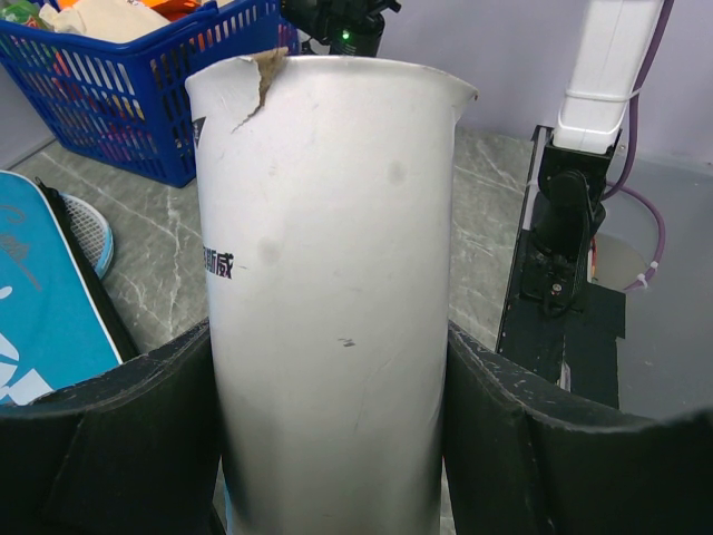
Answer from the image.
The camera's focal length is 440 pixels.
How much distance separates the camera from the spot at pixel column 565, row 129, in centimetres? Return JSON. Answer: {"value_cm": 42.0}
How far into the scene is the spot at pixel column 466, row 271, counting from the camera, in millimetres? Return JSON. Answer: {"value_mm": 516}
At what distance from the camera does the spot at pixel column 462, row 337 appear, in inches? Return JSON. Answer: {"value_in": 4.7}
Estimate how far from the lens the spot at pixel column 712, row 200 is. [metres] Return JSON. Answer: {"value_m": 0.613}
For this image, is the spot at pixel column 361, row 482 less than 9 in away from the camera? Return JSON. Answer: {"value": true}
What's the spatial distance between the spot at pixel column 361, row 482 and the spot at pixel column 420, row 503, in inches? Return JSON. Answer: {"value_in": 0.8}
